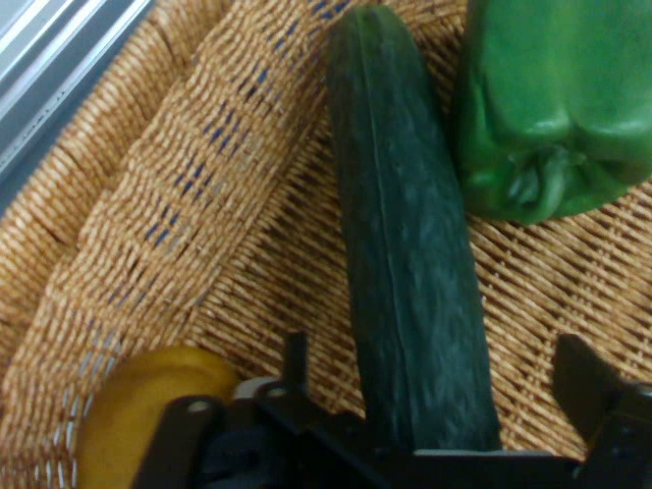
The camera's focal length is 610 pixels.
Does the camera see pixel <573, 105> at a greater distance than pixel <488, 253>?
Answer:
no
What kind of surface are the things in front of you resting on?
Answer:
They are resting in a tan woven wicker basket.
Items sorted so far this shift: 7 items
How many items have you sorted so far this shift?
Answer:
I have sorted 7 items so far this shift.
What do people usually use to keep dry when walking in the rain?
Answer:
An umbrella or raincoat
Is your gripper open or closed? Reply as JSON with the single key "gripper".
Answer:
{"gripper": "open"}
Is pixel <565, 102> set back farther from the camera than pixel <604, 289>?
Answer:
no
How far from the camera would you say the glossy green bell pepper at <544, 101> is (cm)?
Answer:
18.4 cm
Please give distance of pixel <573, 105> from the glossy green bell pepper at <544, 101>. Use cm.
Answer:
0.8 cm
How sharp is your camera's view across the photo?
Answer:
The view is somewhat soft, with the parts nearest the bottom edge looking blurrier.
